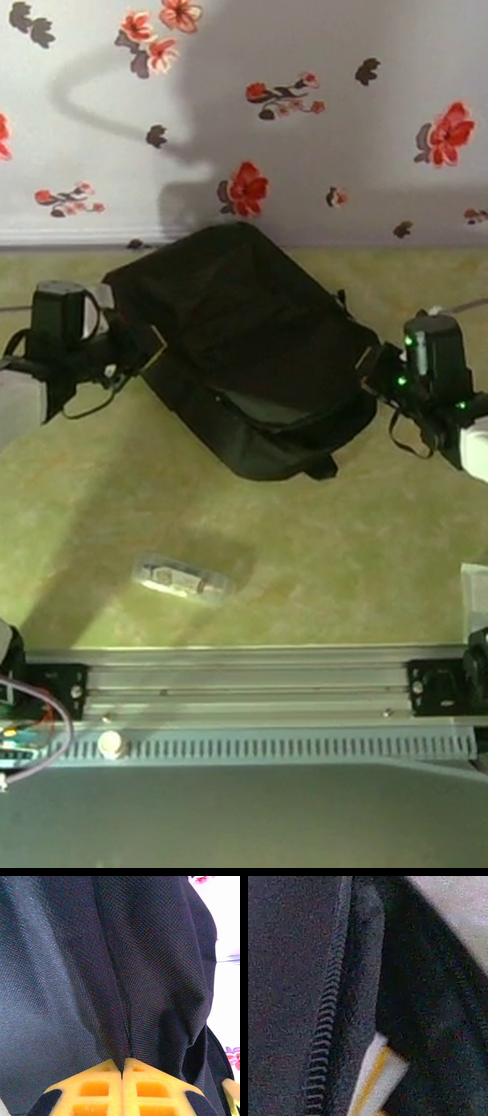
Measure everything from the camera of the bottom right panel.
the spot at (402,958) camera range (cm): 21
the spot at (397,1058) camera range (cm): 21
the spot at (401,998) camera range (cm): 21
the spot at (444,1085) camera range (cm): 20
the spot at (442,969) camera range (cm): 21
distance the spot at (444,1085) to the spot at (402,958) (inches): 2
